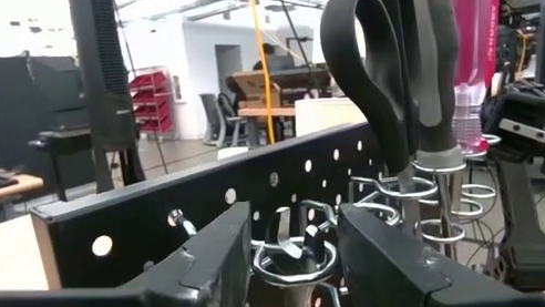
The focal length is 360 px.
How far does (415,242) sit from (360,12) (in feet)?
0.30

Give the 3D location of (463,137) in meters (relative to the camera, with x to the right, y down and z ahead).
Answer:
(0.109, -0.009, 0.205)

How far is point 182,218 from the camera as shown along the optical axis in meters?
0.12

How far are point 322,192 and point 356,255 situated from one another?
0.09 m

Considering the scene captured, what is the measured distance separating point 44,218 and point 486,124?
38.8 centimetres

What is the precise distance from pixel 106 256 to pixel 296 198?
87 mm

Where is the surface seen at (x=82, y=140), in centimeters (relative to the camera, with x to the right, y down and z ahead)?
(-140.0, -9.7, 260.5)

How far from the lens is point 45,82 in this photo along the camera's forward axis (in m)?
2.91

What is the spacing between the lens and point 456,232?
19.3 cm

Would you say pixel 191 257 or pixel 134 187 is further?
pixel 134 187

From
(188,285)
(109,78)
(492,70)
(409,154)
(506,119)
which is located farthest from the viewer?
(109,78)

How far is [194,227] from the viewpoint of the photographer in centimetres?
12.5

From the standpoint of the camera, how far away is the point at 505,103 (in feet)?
1.15

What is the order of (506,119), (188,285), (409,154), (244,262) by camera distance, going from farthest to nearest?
1. (506,119)
2. (409,154)
3. (244,262)
4. (188,285)

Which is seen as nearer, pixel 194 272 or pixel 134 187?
pixel 194 272

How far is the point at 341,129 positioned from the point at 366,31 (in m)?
0.07

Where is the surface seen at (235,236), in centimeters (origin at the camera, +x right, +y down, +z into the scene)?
(-0.8, 1.8, 7.8)

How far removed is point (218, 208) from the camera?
13.4 cm

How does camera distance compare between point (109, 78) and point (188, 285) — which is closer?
point (188, 285)

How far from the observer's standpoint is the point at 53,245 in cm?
9.6

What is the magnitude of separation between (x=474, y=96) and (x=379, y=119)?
10.2 centimetres

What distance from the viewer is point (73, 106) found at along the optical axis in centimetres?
290.9

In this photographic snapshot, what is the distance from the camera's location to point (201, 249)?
7.1 centimetres
